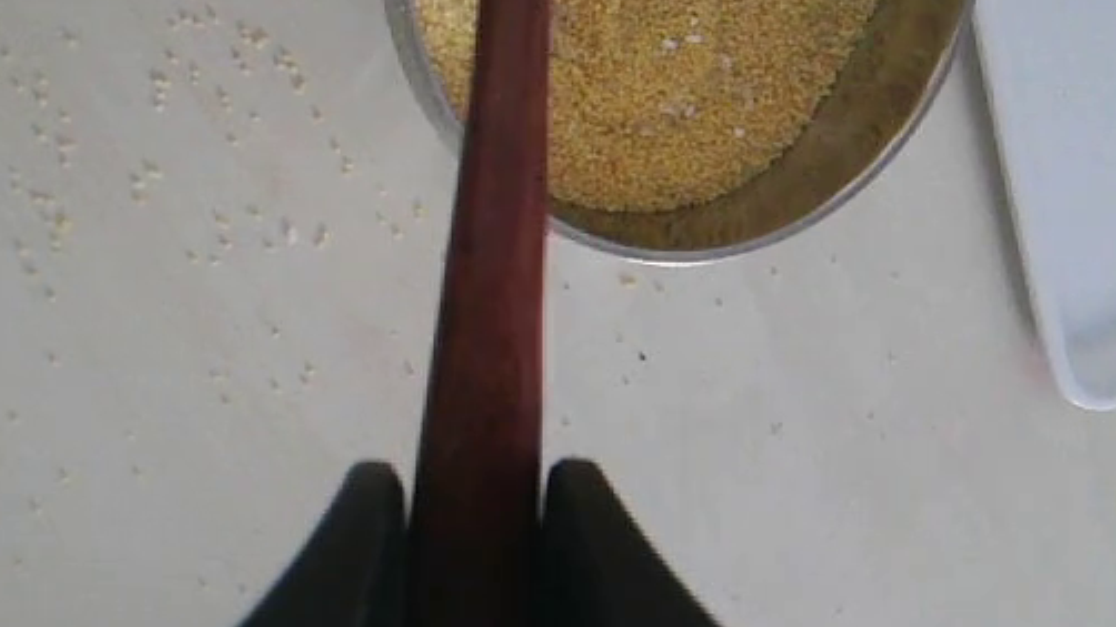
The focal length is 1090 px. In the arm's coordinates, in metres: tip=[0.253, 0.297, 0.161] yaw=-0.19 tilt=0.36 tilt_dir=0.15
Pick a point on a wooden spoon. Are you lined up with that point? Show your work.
Wooden spoon: pixel (487, 321)
Where the gripper would land: (473, 541)
Gap right in the picture ≈ -0.001 m
Gap up in the picture ≈ 0.026 m
Picture right, in the arm's axes = (cos(yaw), sin(yaw)) = (cos(-0.19), sin(-0.19)) = (0.982, -0.189)
Picture up, in the arm's axes = (-sin(yaw), cos(yaw)) = (0.189, 0.982)
Move = gap right · picture right + gap up · picture up = -0.001 · (0.982, -0.189) + 0.026 · (0.189, 0.982) = (0.004, 0.026) m
New position = tip + move = (0.253, 0.297) + (0.004, 0.026) = (0.257, 0.323) m
Distance to move = √(0.004² + 0.026²) = 0.026 m
Lined up (within 0.02 m)? 0.026 ≥ 0.02, so no
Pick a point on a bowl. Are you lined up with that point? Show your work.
Bowl: pixel (932, 41)
Where the gripper would land: (473, 541)
Gap right in the picture ≈ 0.150 m
Gap up in the picture ≈ 0.048 m
Picture right, in the arm's axes = (cos(yaw), sin(yaw)) = (cos(-0.19), sin(-0.19)) = (0.982, -0.189)
Picture up, in the arm's axes = (-sin(yaw), cos(yaw)) = (0.189, 0.982)
Move = gap right · picture right + gap up · picture up = 0.150 · (0.982, -0.189) + 0.048 · (0.189, 0.982) = (0.156, 0.019) m
New position = tip + move = (0.253, 0.297) + (0.156, 0.019) = (0.409, 0.316) m
Distance to move = √(0.156² + 0.019²) = 0.157 m
Lined up (within 0.02 m)? 0.157 ≥ 0.02, so no
